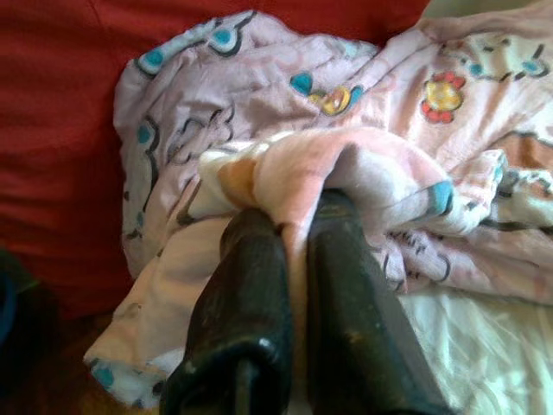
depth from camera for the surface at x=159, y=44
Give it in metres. 0.481
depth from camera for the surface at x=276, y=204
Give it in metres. 0.072
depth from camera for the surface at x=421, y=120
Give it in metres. 0.518
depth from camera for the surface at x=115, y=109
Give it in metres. 0.505
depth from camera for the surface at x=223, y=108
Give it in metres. 0.463
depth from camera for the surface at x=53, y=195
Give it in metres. 0.556
